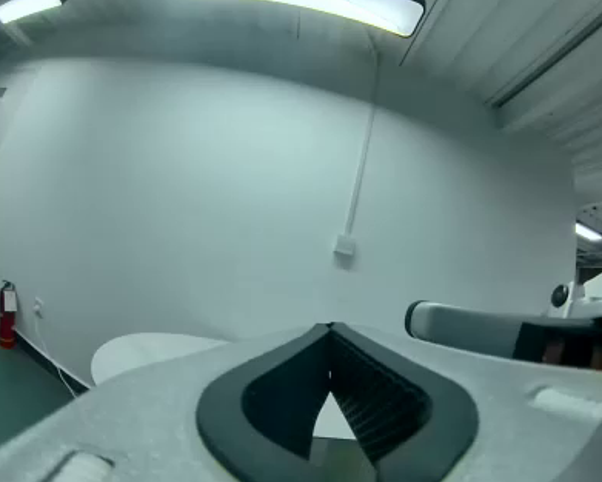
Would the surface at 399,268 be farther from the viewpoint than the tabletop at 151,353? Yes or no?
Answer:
Yes
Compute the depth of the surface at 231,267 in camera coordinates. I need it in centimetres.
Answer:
115 centimetres
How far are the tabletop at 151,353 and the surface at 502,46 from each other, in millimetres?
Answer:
2269 millimetres
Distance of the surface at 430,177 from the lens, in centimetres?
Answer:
119 centimetres
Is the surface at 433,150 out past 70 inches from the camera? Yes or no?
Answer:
No
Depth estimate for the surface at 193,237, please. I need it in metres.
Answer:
1.16 metres
